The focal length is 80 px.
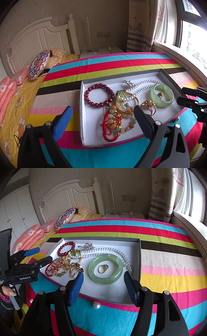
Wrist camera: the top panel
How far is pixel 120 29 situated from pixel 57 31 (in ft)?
2.691

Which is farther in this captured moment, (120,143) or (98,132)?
(98,132)

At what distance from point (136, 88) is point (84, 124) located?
0.560ft

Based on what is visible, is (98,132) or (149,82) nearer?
(98,132)

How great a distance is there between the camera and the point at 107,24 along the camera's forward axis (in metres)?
0.813

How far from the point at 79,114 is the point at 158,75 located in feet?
1.004

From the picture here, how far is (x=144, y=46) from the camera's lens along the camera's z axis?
655 mm

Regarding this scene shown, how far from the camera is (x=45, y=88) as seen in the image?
0.265m

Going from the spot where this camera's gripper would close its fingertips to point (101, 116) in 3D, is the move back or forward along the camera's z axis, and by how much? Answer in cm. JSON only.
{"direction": "forward", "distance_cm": 4.0}

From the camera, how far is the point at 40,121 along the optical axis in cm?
15.9

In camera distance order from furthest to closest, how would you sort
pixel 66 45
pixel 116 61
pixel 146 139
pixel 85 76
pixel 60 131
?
pixel 66 45 → pixel 116 61 → pixel 85 76 → pixel 146 139 → pixel 60 131

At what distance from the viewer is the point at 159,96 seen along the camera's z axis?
18.9cm

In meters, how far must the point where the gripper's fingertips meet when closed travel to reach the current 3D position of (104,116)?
0.033

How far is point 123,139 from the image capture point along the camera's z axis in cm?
12.7

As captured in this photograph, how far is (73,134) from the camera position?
0.141 m

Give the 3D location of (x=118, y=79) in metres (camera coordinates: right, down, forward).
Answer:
(0.047, -0.018, 0.239)

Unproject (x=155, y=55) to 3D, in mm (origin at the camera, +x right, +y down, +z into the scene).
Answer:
(356, -203, 426)

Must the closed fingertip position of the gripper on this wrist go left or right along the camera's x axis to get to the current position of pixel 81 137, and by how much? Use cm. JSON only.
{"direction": "left", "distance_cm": 3.6}

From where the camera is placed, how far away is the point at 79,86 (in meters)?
0.257

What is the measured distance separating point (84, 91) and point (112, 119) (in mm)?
118

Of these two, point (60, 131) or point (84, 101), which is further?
point (84, 101)

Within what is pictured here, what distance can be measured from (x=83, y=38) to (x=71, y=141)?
3.501 feet

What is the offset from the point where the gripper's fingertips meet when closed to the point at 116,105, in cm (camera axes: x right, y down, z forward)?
(2.9, 0.9, 4.0)

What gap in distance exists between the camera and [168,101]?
0.151m

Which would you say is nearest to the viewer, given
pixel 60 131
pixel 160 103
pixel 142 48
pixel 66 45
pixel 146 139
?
pixel 60 131

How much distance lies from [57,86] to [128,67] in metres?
0.290

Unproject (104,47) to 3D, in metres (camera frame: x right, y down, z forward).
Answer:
(0.015, -0.529, 1.016)
